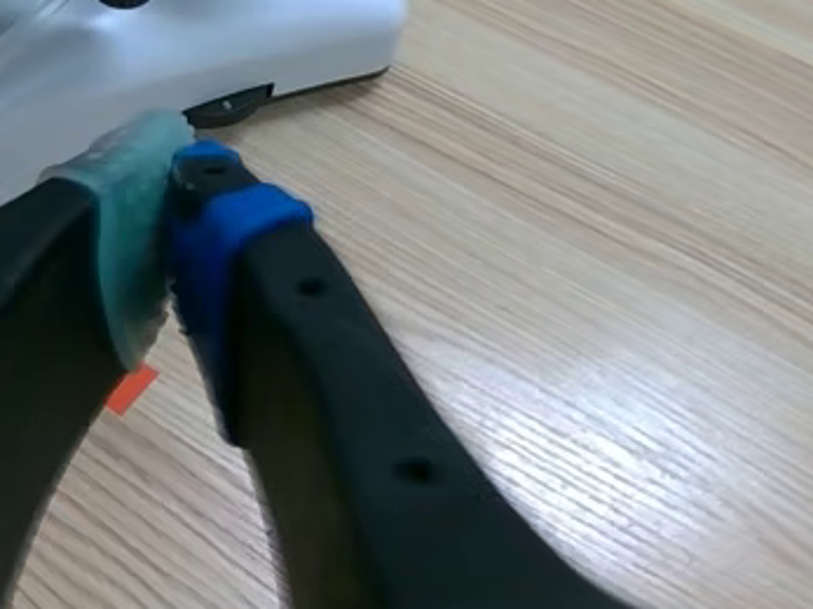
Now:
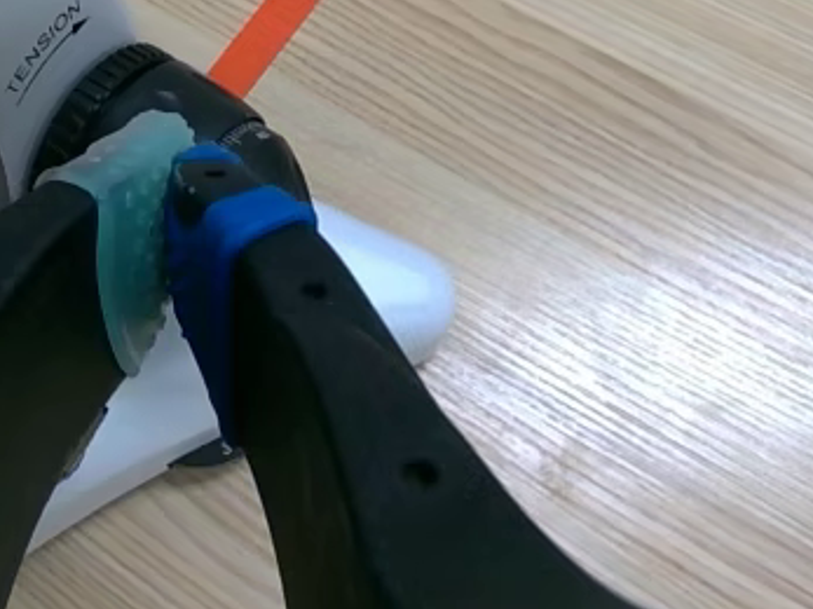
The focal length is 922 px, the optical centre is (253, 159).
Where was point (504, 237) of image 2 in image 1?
[431, 18]
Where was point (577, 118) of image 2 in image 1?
out of view
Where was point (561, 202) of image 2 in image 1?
[471, 1]
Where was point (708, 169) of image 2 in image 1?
out of view
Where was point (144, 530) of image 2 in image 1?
hidden
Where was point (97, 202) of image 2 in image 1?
on the gripper
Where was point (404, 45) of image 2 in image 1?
out of view
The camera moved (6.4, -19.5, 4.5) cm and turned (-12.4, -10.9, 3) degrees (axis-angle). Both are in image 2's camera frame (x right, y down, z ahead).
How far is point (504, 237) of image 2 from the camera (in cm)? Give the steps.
In image 1: (431, 18)
Lens distortion: small
With the camera's turn undone = (431, 18) rotated by (12.4, 10.9, -3) degrees = (626, -228)
Shift in y = -228 - 237 = -465 px
Pixels from centre = -228 - 159 = -387 px
Depth = (focal length * move down - pixels from centre * move ahead) / shift = (922 * (-19.5) - (-387) * 4.5) / (-465) = (-17979 - (-1741.5)) / (-465) = -16237.5 / (-465) = 34.9 cm
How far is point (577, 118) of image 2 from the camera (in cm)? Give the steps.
In image 1: out of view, so can't triangulate
Estimated depth ~ 36.7 cm
